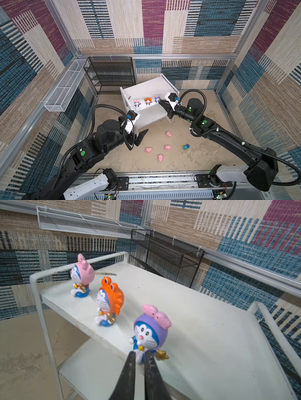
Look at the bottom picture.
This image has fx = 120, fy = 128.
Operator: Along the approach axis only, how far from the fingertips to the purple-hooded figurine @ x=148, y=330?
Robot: ~0.4 inches
